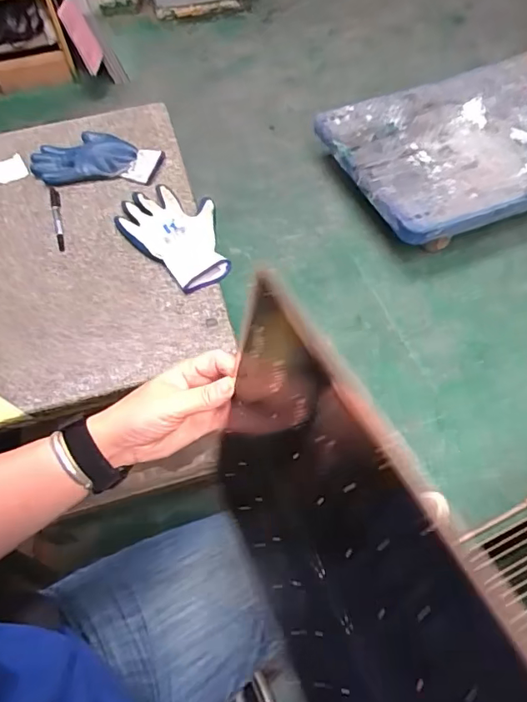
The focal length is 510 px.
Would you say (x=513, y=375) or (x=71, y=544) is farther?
(x=513, y=375)

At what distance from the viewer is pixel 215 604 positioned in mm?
526

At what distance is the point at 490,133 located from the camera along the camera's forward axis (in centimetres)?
149.6

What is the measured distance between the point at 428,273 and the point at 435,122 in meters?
0.481

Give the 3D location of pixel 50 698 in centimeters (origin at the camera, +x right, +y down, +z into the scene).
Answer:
(-13.6, 22.2, 32.9)

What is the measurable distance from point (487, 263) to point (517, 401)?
439 millimetres

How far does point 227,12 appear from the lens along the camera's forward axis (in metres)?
2.205

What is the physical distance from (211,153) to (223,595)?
158.6 centimetres

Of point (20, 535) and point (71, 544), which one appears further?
point (71, 544)

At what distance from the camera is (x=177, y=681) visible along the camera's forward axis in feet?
1.639

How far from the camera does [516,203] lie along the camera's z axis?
1309mm

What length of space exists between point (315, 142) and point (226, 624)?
151.8cm

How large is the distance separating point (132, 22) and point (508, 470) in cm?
227.1

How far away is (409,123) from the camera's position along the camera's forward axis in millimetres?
1533

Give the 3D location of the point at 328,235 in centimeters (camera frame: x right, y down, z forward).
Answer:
(18.9, -33.3, 148.6)

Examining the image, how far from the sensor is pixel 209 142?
182.1 centimetres

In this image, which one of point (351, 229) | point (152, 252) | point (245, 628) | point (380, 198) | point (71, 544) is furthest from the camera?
point (351, 229)

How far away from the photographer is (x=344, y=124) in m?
1.551

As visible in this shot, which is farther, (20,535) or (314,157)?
(314,157)

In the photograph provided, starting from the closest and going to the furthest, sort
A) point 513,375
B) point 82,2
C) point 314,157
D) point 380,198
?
point 513,375
point 380,198
point 314,157
point 82,2

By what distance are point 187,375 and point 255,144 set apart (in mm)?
1527

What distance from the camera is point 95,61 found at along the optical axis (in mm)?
1830

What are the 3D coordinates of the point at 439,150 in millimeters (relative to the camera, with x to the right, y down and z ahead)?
(498, -567, 1454)
